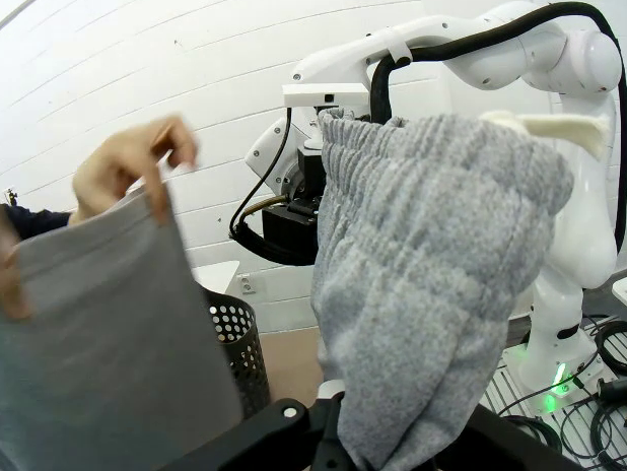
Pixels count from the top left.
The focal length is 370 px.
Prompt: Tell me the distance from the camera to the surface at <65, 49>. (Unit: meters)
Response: 1.41

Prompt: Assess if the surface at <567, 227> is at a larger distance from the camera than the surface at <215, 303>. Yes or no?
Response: no

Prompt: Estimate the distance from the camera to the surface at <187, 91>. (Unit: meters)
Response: 1.53

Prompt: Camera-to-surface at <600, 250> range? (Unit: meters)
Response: 0.46

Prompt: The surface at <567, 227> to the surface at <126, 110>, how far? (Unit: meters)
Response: 1.79

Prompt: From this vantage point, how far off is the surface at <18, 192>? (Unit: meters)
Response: 1.67

